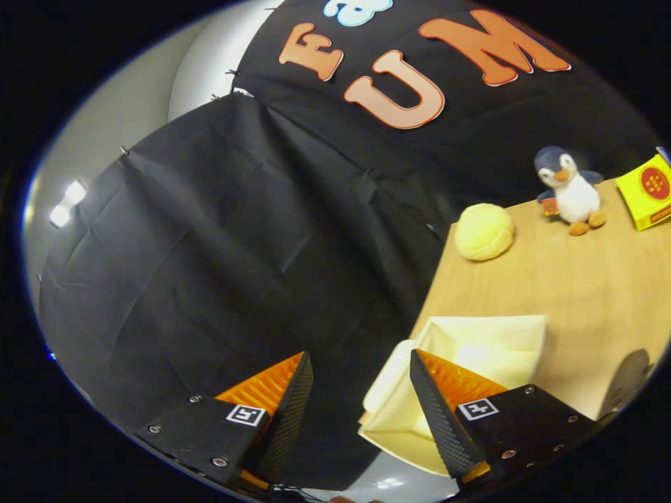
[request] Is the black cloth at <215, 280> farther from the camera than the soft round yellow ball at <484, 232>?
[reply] Yep
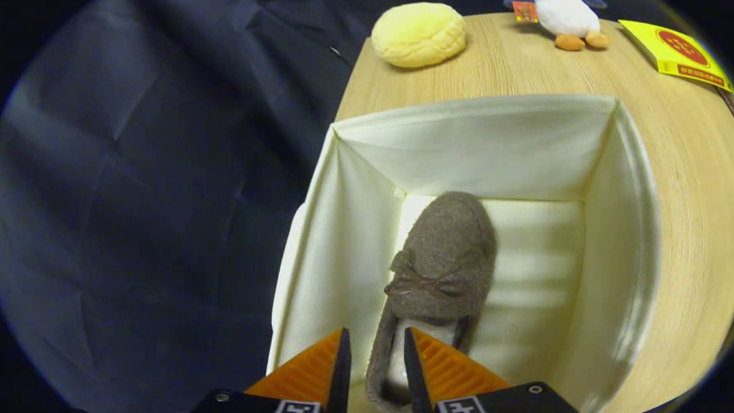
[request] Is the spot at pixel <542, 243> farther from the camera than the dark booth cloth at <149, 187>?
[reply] Nope
